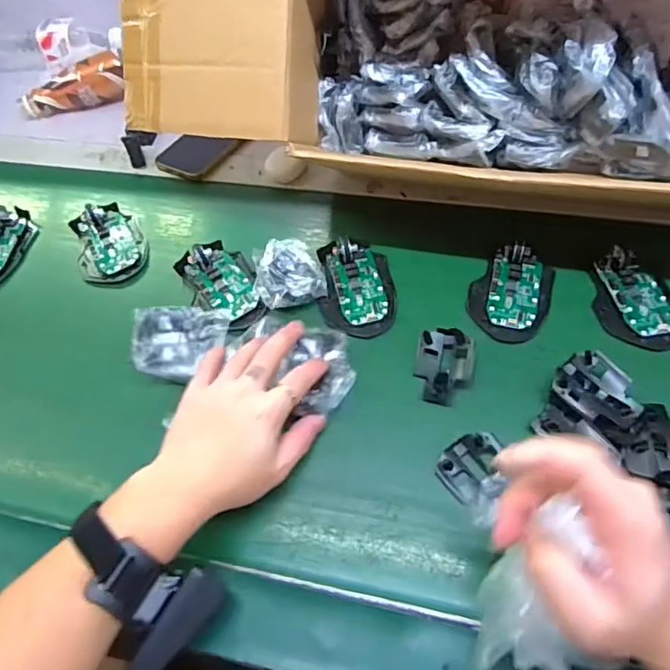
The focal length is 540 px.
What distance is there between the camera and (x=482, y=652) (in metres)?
0.33

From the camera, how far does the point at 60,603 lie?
0.33 metres

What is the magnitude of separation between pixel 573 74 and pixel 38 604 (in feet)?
1.76

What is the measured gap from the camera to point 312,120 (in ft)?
1.72

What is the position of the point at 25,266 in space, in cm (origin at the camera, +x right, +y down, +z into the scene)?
(-34.1, -7.8, 60.2)

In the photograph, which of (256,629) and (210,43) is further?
(210,43)

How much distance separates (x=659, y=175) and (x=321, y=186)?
0.36 meters

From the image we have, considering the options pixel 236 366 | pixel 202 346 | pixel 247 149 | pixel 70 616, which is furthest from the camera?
pixel 247 149

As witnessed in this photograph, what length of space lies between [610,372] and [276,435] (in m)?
0.27

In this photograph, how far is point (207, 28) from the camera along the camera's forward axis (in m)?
0.45

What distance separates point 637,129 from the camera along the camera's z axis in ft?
1.49

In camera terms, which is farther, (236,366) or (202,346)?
(202,346)

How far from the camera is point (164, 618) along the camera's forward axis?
36.3cm

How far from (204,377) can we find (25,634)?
0.629 ft

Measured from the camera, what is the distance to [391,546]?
1.348 feet

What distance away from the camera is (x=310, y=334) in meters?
0.48

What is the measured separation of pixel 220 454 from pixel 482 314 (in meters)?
0.27

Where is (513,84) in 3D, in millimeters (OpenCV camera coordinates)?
(169, -237, 479)

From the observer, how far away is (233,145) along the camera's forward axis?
0.68m

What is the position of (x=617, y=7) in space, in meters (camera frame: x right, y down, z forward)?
(0.278, -0.322, 0.488)

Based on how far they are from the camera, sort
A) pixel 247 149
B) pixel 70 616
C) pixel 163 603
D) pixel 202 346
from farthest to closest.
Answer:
pixel 247 149 > pixel 202 346 > pixel 163 603 > pixel 70 616

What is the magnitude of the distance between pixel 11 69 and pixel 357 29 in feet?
2.16

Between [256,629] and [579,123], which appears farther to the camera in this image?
[579,123]
